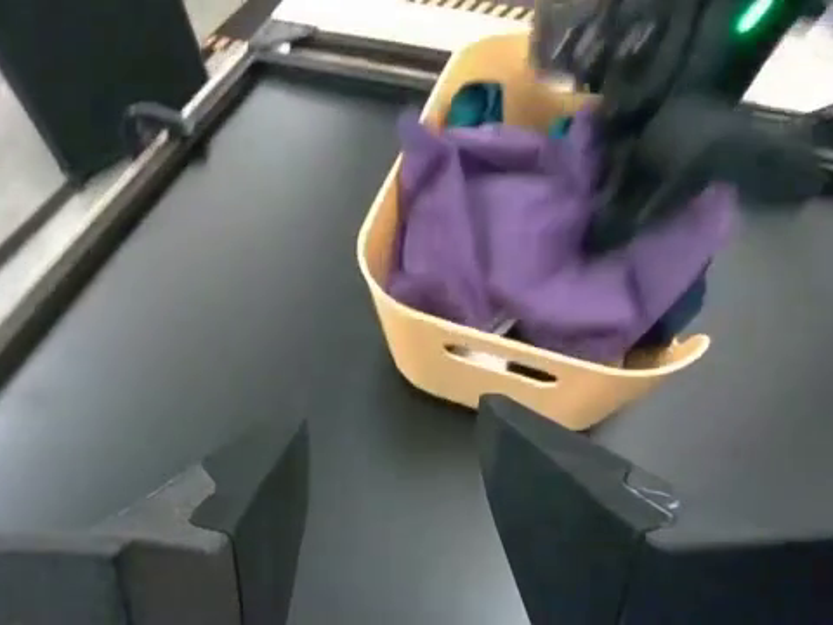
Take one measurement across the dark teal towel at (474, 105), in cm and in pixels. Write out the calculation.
Actual span ~ 3.8 cm
Edges: (452, 105), (502, 105)
Span in pixels = 502 - 452 = 50 px
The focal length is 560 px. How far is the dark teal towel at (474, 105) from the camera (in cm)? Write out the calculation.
Distance from the camera = focal length * actual span / span in pixels = 560 * 3.8 / 50 = 42.6 cm
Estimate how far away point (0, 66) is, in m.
1.483
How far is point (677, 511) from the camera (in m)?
0.062
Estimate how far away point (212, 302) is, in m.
0.459
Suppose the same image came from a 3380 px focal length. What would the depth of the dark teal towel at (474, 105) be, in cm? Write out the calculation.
Distance from the camera = focal length * actual span / span in pixels = 3380 * 3.8 / 50 = 256.9 cm
